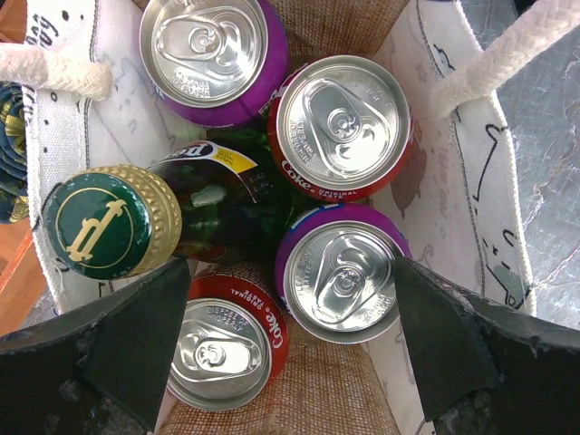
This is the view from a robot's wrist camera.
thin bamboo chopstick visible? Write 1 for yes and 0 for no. 0
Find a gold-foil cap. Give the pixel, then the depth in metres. (102, 224), 0.078 m
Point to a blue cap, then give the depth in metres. No blue cap in view, so I can't say.
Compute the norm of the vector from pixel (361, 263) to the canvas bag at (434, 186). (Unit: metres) 0.053 m.
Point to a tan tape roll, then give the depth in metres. I can't answer that: there isn't a tan tape roll in the photo.
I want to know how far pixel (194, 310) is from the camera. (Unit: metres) 0.156 m.
